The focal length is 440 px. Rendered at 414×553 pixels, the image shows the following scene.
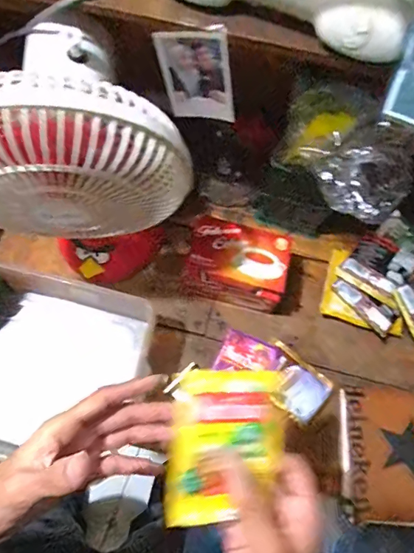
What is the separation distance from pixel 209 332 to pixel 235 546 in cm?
28.8

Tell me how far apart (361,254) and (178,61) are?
35.9 cm

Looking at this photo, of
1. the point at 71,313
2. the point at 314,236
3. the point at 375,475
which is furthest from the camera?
the point at 314,236

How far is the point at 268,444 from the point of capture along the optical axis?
0.31 meters

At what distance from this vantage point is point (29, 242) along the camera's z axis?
0.62 meters

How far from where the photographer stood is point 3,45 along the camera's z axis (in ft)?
1.46

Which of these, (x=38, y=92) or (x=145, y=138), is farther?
(x=145, y=138)

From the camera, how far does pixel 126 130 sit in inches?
11.94

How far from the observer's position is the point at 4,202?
356 millimetres

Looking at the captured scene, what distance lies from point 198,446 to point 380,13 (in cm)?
31.6

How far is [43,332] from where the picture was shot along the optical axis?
1.795 ft

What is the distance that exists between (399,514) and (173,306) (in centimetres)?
35.1

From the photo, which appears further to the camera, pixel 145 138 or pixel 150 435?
pixel 150 435

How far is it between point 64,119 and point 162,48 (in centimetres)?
13.5

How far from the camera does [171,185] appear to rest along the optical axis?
36.0 centimetres

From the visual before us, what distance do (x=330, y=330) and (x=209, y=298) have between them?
0.17 meters

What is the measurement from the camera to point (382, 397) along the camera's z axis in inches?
20.66

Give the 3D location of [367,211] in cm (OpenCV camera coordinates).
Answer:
(15.1, -6.2, 41.5)

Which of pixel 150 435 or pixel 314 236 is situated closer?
pixel 150 435

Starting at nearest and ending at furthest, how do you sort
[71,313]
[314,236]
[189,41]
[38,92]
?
[38,92] < [189,41] < [71,313] < [314,236]

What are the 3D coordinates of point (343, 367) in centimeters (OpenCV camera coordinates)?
(17.8, 11.9, 57.7)

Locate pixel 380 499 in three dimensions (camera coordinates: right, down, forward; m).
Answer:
(0.193, 0.247, 0.494)

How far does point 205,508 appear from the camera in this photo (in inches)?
11.67
